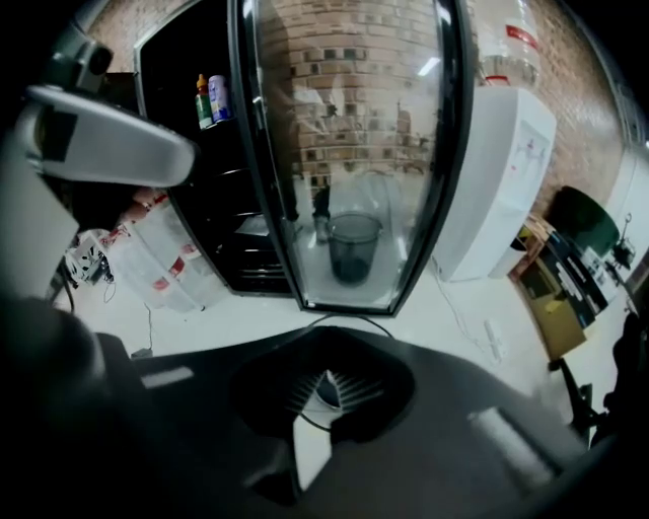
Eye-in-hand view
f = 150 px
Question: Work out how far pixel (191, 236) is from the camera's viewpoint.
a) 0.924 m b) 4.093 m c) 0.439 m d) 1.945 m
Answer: c)

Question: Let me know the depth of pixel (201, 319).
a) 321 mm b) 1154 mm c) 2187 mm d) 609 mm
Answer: d)

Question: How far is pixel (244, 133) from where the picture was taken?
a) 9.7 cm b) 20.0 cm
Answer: b)

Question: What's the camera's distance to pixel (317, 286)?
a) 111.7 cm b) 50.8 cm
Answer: b)

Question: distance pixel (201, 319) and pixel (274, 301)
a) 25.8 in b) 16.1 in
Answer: b)

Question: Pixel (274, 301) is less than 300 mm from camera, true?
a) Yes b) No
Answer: b)

